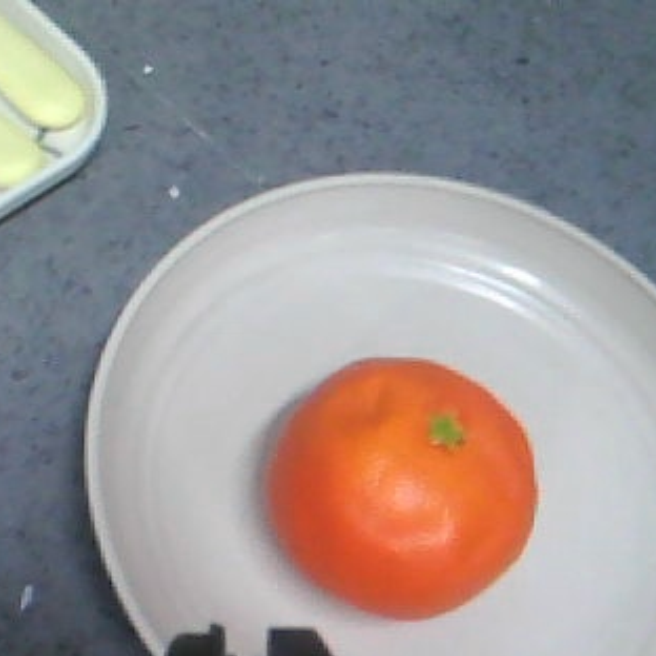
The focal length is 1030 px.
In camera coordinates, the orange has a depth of 25 centimetres.
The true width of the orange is 7 centimetres.
